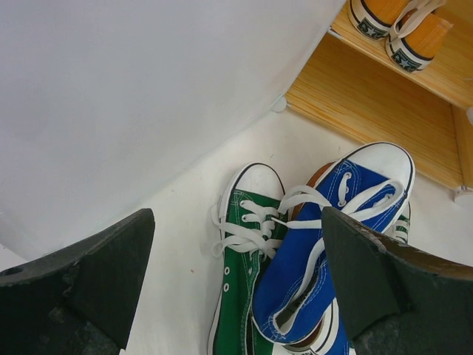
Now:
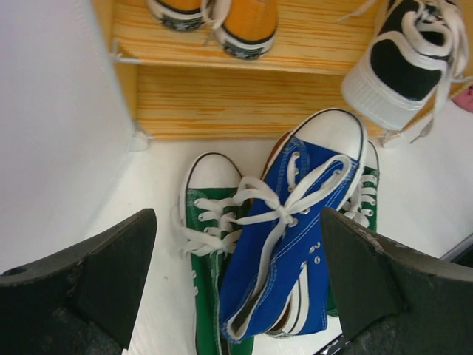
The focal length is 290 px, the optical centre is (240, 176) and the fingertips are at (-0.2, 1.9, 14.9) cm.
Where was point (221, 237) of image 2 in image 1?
[262, 240]
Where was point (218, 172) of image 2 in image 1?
[265, 182]
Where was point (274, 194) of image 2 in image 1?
[329, 203]
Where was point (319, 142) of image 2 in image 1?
[372, 167]
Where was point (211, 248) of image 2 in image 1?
[254, 245]
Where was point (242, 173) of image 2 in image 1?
[285, 189]
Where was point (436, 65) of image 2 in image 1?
out of view
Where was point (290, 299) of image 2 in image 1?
[323, 315]
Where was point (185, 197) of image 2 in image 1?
[230, 197]
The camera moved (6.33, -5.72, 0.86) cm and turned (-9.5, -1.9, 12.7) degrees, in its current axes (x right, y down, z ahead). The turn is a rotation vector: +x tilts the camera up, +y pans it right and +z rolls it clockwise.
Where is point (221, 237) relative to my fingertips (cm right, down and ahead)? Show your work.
In image 1: (262, 240)
Lens distortion: small
With the camera's turn undone = (262, 240) rotated by (9.5, 1.9, -12.7) degrees = (279, 184)
Parallax in x = 279 - 221 = 58 px
Pixels from centre = 279 - 240 = 39 px
Depth = (focal length * move right - pixels from centre * move ahead) / parallax = (290 * 6.33 - 39 * 0.86) / 58 = (1835.7 - 33.54) / 58 = 1802.16 / 58 = 31.1 cm
Right of the camera = (x - centre x) * depth / focal length = (221 - 240) * 31.1 / 290 = -2.0 cm
Down from the camera = (y - centre y) * depth / focal length = (237 - 176) * 31.1 / 290 = 6.5 cm
From the fingertips = (right, down, depth) - fingertips = (-2.0, 6.5, 31.1) - (-0.2, 1.9, 14.9) = (-1.8, 4.6, 16.2) cm
Is that point where the fingertips would close? no
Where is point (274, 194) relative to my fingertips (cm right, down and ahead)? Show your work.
In image 1: (329, 203)
Lens distortion: small
With the camera's turn undone = (329, 203) rotated by (9.5, 1.9, -12.7) degrees = (338, 134)
Parallax in x = 338 - 274 = 64 px
Pixels from centre = 338 - 240 = 98 px
Depth = (focal length * move right - pixels from centre * move ahead) / parallax = (290 * 6.33 - 98 * 0.86) / 64 = (1835.7 - 84.28) / 64 = 1751.42 / 64 = 27.4 cm
Right of the camera = (x - centre x) * depth / focal length = (274 - 240) * 27.4 / 290 = 3.2 cm
Down from the camera = (y - centre y) * depth / focal length = (194 - 176) * 27.4 / 290 = 1.7 cm
From the fingertips = (right, down, depth) - fingertips = (3.2, 1.7, 27.4) - (-0.2, 1.9, 14.9) = (3.4, -0.2, 12.5) cm
Is that point where the fingertips would close? no
